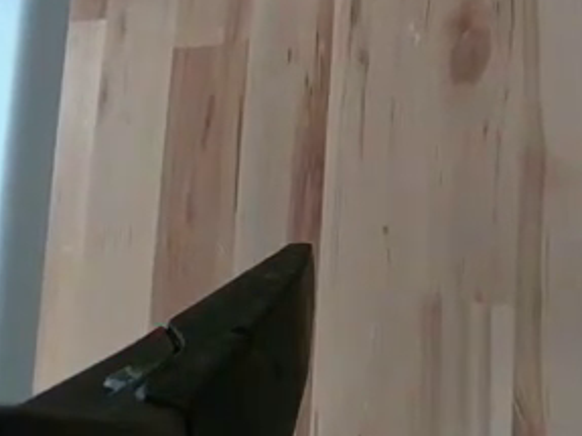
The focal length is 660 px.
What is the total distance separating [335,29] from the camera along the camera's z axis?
306 millimetres

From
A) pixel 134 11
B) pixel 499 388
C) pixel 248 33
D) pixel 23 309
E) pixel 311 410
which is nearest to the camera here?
pixel 23 309

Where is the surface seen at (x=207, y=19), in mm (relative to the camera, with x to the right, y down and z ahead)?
(-41, -101, 338)

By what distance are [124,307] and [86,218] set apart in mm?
52

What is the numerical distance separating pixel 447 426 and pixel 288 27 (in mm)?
196

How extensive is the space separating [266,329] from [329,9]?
25.4cm

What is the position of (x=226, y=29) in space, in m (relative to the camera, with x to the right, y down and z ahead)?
(-0.031, -0.095, 0.333)

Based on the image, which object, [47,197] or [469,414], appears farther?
[469,414]

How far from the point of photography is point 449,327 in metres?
0.273

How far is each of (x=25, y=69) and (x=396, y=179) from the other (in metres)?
0.161

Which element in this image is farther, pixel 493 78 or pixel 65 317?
pixel 65 317

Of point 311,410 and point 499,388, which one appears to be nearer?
point 499,388

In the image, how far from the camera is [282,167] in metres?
0.313

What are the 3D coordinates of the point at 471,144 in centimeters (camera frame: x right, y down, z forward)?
(7.8, -3.1, 27.4)

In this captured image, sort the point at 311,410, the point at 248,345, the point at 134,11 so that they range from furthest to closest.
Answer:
the point at 134,11 > the point at 311,410 > the point at 248,345

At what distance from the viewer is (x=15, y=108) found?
0.573ft

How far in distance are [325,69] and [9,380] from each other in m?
0.191

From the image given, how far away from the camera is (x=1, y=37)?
177 millimetres

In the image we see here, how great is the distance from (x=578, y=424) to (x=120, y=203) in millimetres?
240

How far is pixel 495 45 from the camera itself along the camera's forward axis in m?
0.272

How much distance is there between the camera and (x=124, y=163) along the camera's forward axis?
0.353 metres

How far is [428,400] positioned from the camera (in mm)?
275

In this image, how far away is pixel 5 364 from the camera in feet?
0.566
